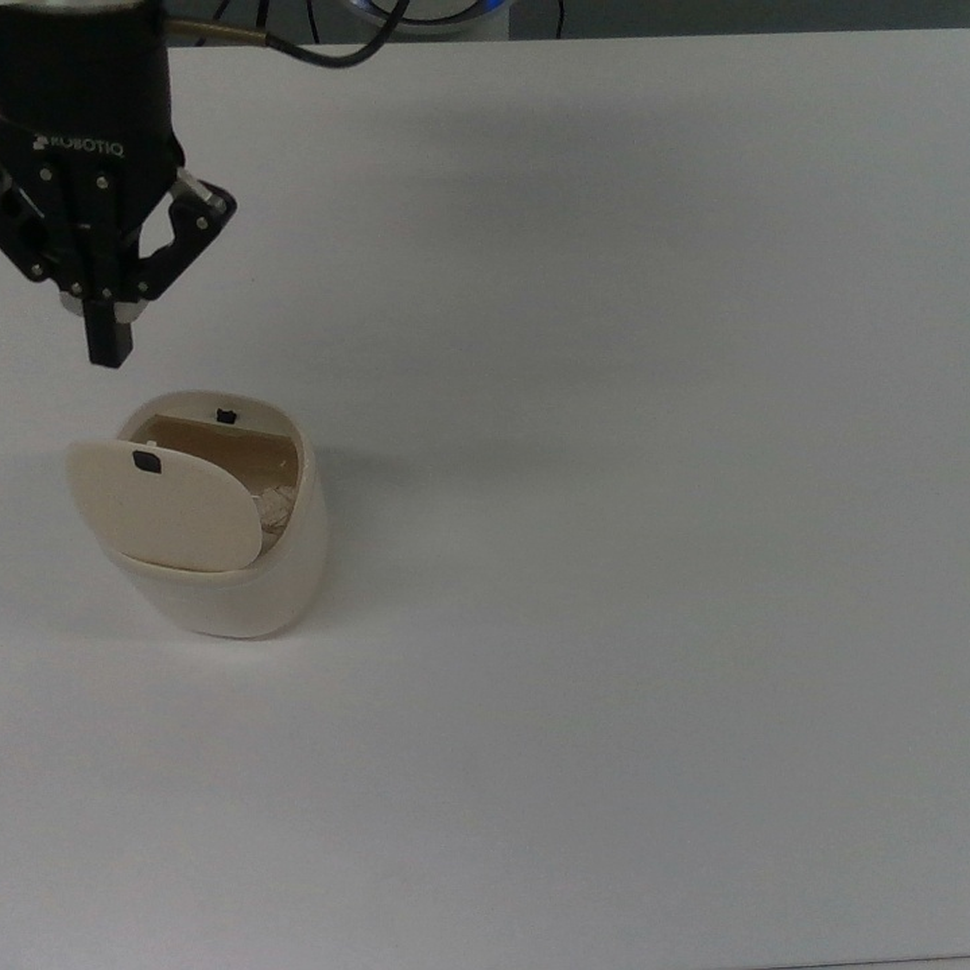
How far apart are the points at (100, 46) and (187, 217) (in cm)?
8.8
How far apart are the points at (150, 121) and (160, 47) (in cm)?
3.1
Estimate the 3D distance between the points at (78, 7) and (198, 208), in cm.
9.9
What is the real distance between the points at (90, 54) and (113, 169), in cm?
6.1
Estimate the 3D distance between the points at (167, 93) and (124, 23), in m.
0.037
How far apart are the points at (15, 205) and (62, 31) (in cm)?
11.3
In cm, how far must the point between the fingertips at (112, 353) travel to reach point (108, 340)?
1.9
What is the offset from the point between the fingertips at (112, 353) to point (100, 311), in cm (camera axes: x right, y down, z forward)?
0.4, -1.7, -2.8
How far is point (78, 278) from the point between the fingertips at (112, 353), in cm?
5.0
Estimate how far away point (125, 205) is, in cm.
53.9
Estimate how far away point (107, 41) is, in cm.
47.7
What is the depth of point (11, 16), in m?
0.477
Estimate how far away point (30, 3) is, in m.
0.468
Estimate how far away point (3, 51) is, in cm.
47.9
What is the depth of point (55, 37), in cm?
47.0
